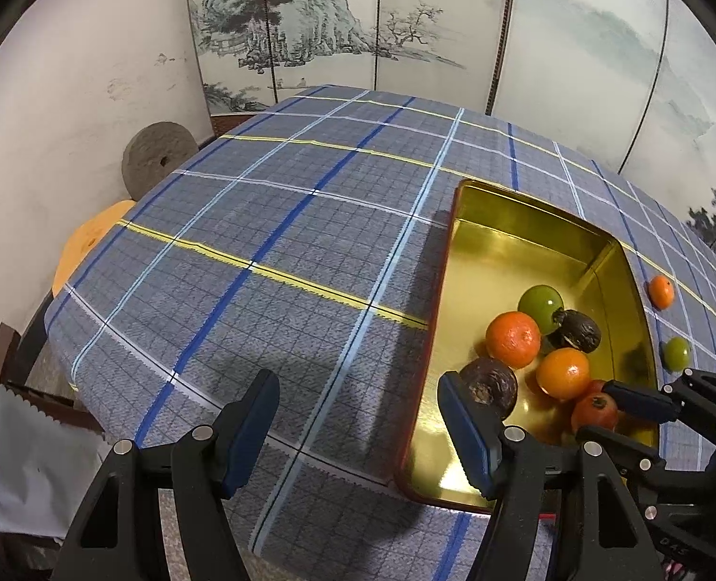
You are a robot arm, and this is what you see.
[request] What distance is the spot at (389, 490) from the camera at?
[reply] roughly 13.2 centimetres
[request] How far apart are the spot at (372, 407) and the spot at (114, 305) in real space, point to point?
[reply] roughly 24.2 centimetres
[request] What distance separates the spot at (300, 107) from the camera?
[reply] roughly 45.9 centimetres
